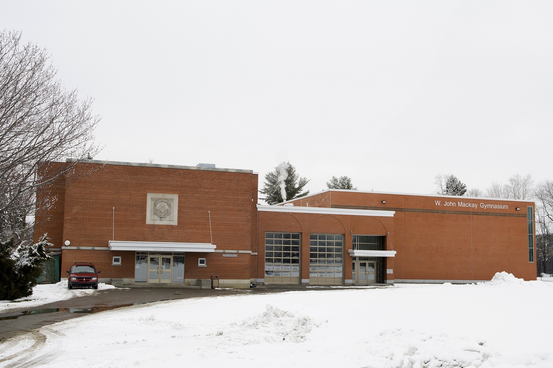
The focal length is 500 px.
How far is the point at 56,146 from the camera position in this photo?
19.1m

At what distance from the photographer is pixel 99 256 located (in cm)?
3342

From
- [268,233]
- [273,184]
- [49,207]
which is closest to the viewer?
[49,207]

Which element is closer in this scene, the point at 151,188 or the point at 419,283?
the point at 151,188

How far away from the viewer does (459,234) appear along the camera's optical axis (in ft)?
153

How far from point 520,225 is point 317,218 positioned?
22.0 metres

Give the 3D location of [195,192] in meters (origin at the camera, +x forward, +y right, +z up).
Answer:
(35.83, -5.76, -0.63)

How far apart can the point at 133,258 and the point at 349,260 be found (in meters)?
17.4

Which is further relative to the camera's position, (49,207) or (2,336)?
(49,207)

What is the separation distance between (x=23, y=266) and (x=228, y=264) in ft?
50.5

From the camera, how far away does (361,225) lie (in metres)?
42.0

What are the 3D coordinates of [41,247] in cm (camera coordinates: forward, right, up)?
(2773, -1307, -356)

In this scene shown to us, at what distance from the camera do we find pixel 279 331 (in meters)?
11.4

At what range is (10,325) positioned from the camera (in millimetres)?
14933

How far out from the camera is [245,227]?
36.5m

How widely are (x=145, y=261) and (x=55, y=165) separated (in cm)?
864

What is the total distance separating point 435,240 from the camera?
151ft

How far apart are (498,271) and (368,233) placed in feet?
48.6

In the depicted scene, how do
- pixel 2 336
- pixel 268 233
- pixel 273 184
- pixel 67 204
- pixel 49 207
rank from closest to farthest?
1. pixel 2 336
2. pixel 49 207
3. pixel 67 204
4. pixel 268 233
5. pixel 273 184

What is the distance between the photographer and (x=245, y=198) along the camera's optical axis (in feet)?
121

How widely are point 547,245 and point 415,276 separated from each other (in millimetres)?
35641

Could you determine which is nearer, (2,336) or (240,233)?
(2,336)

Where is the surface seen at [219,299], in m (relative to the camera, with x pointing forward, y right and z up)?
(22.11, -2.51, -5.13)
